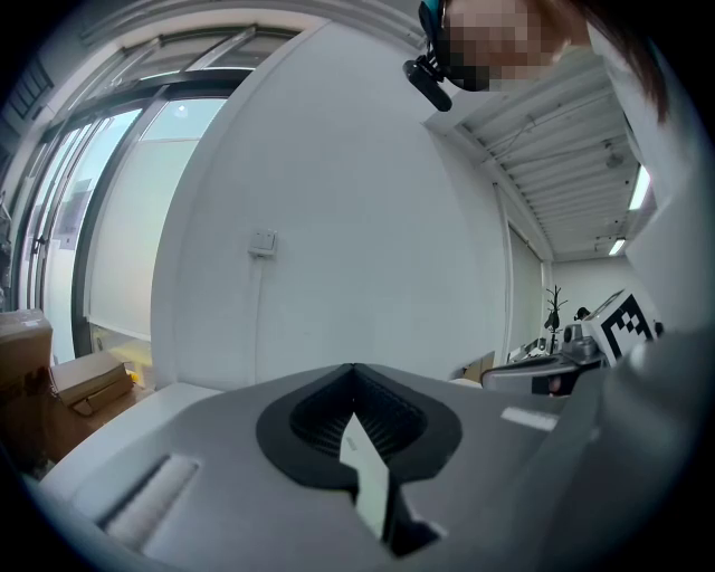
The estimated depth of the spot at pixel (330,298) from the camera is 60.5 centimetres.
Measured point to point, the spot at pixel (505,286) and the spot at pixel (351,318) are 165.8 centimetres apart.
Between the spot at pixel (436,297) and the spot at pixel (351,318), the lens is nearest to the spot at pixel (351,318).
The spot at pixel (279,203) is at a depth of 54.8 centimetres.
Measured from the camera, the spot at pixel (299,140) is 58.1 centimetres away.
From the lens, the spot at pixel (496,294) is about 120.4 centimetres away.
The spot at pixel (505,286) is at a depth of 133.3 centimetres.
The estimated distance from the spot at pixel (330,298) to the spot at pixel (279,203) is 39.3 centimetres.
